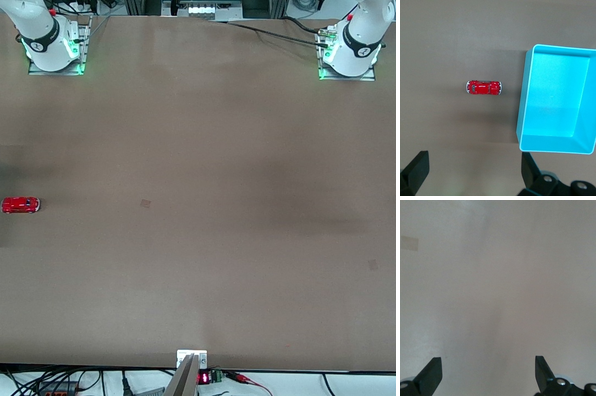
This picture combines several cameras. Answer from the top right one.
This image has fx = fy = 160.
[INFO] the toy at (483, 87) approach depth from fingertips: 339 mm
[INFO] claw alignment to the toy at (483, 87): right: 3 mm, up: 57 mm
